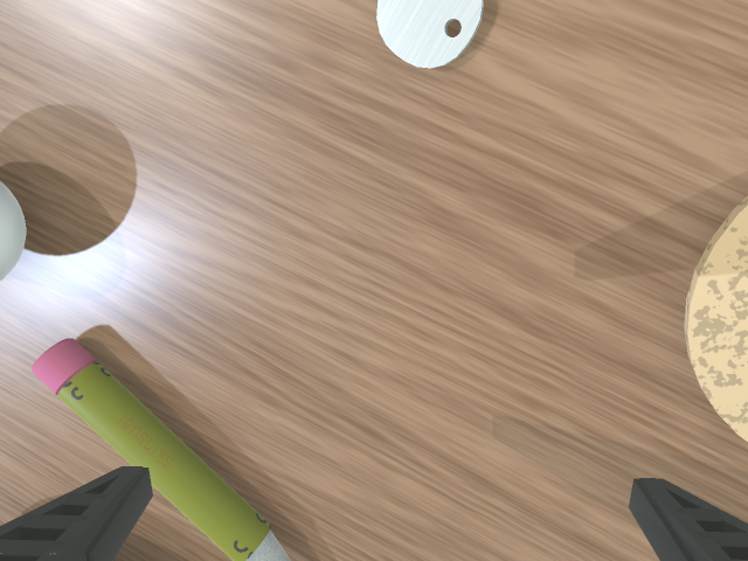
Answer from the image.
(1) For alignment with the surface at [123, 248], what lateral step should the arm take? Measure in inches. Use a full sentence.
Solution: Centering the tool tip on the surface at [123, 248] calls for a sideways translation of 3.6 in to the left.
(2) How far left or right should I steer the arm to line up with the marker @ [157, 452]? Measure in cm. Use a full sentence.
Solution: The left-right offset of the marker @ [157, 452] with respect to the end effector is 8.4 cm to the left.
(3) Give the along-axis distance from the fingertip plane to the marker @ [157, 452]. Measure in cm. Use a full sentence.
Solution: The approach-axis offset between the TCP and the marker @ [157, 452] is 7.1 cm.
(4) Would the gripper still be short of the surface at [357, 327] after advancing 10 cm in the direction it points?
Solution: No
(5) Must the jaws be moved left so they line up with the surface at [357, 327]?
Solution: Yes
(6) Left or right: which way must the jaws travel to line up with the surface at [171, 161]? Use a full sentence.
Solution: The side of the gripper that the surface at [171, 161] is on is the left.
